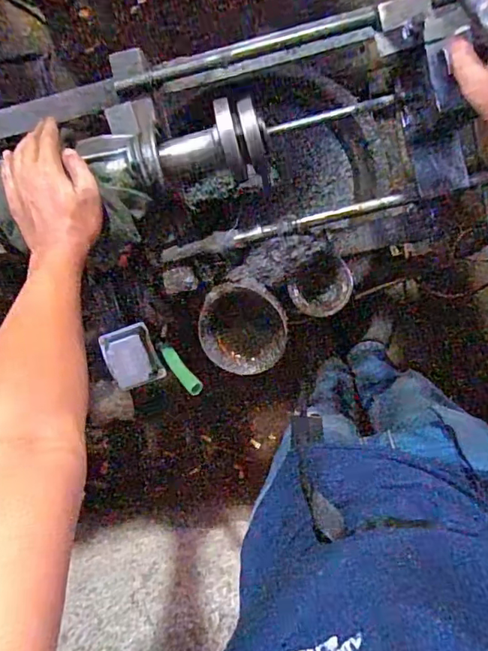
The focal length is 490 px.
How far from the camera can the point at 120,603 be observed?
1010 mm

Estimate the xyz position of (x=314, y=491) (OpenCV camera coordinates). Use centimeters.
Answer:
(7.2, 16.9, 50.5)

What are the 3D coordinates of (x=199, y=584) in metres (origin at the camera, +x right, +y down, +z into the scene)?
(-0.091, 0.528, 1.006)

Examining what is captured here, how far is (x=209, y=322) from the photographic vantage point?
25.66 inches

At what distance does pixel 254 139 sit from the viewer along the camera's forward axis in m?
0.518

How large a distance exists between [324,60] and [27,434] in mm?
591

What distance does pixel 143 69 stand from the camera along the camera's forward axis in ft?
1.959

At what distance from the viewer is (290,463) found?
0.544 meters

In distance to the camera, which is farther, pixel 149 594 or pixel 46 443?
pixel 149 594

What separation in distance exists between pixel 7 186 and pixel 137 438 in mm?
965

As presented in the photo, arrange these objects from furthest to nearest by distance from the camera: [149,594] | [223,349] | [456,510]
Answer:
1. [149,594]
2. [223,349]
3. [456,510]

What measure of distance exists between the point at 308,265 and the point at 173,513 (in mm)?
969

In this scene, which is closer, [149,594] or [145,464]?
[149,594]

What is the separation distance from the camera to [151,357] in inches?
27.14

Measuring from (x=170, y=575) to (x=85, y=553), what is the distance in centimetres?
26.8

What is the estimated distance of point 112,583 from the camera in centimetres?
107.9

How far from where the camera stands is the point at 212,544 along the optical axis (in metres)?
1.117

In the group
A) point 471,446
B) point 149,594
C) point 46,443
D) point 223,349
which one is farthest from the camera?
point 149,594

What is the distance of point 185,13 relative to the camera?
127.3cm

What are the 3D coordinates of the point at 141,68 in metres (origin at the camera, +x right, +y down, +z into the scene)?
(-0.125, -0.314, 0.602)

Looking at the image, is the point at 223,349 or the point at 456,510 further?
the point at 223,349

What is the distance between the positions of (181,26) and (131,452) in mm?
1134

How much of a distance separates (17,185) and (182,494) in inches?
41.64
